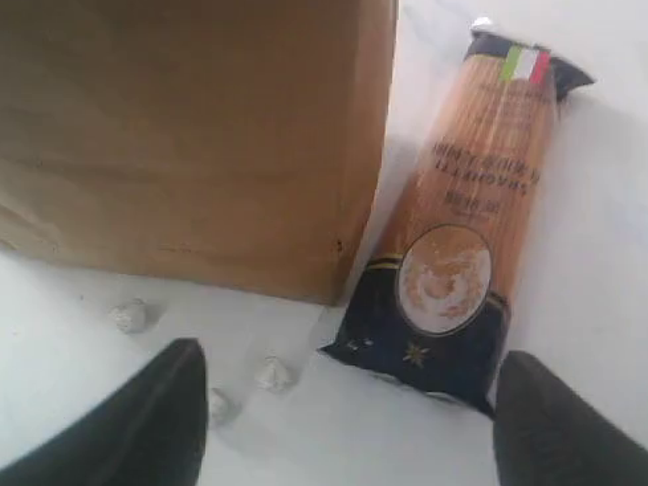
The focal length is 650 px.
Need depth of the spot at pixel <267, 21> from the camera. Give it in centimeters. 19.1 cm
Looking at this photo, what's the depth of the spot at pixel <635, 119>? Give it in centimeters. 46.2 cm
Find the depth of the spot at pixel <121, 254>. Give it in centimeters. 34.8 cm
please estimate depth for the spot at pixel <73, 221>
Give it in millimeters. 312 mm
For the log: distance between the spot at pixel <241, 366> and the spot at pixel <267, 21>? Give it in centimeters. 11.7 cm
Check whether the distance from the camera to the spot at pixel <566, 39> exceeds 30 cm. Yes
